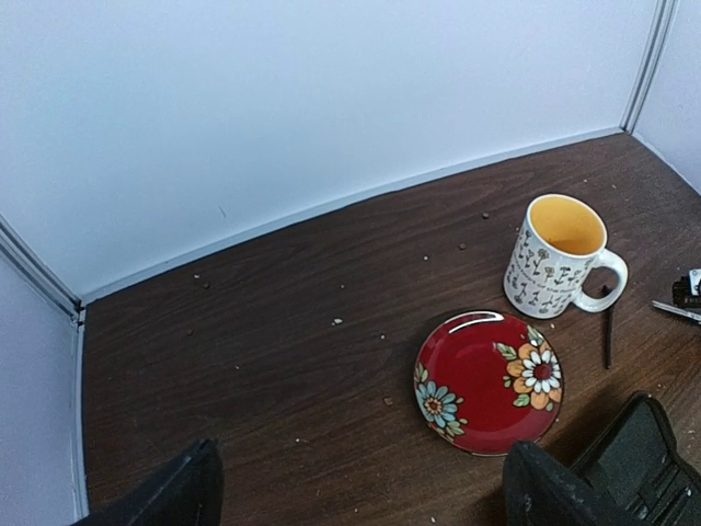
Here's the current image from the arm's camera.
### From the wrist camera view, is the red flowered saucer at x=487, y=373 on the gripper's left side? True or false?
false

### Is the patterned mug leftward or rightward of the gripper?
It's right for the patterned mug.

### How far ahead of the fingertips, along the gripper's axis, is the red flowered saucer (cm)?
About 22.2 centimeters, forward only.

### The patterned mug: still ahead of the fingertips after they advance 41 centimeters in the direction they face? True or false?
false

